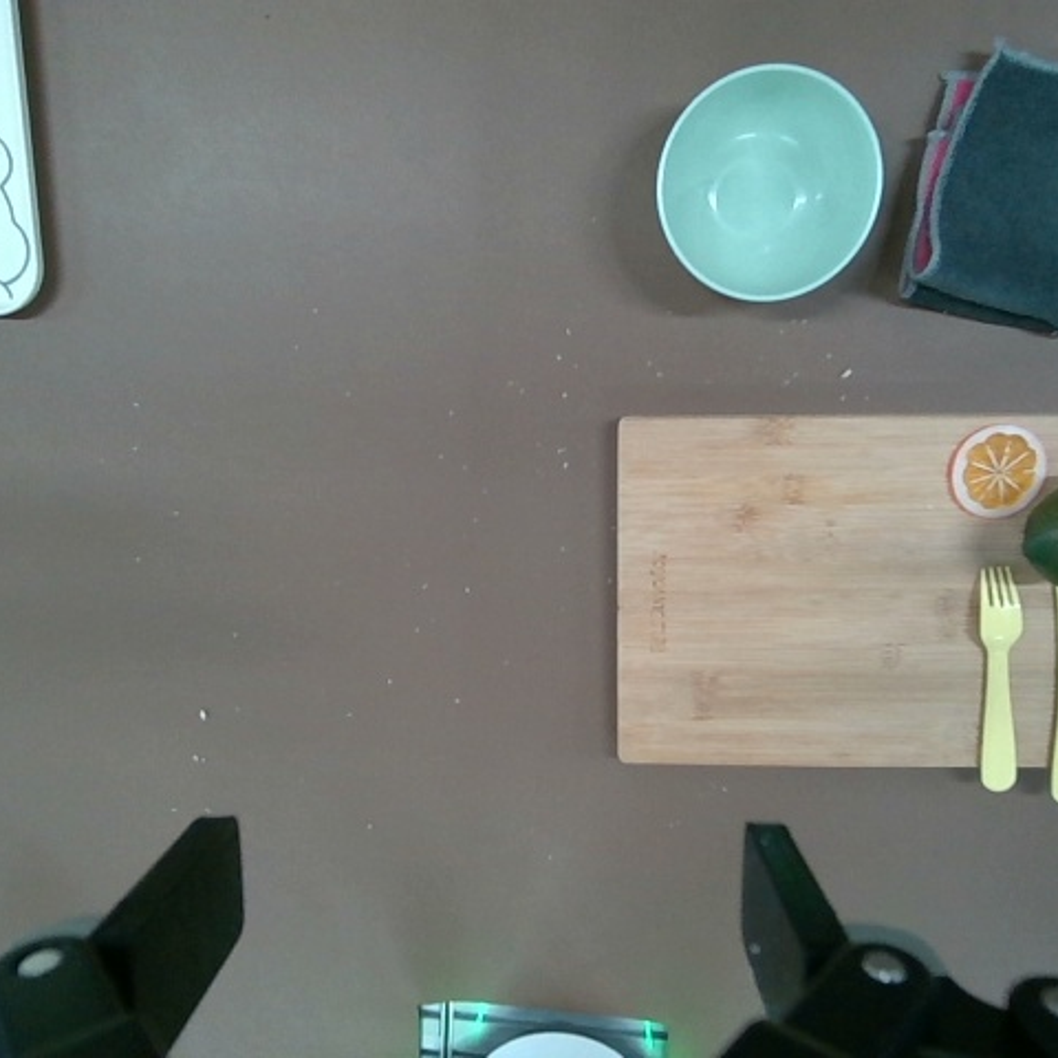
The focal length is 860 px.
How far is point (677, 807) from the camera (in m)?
0.610
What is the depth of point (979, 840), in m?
0.599
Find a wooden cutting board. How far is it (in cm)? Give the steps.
Location: (803, 556)
Opposite edges: (889, 417), (889, 765)
Span in the image = 765 - 417 = 348 px
Real span ≈ 23.6 cm
Distance from the camera = focal length · real span / span in the image = 860 · 23.6 / 348 = 58.3 cm
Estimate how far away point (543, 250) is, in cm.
52.2
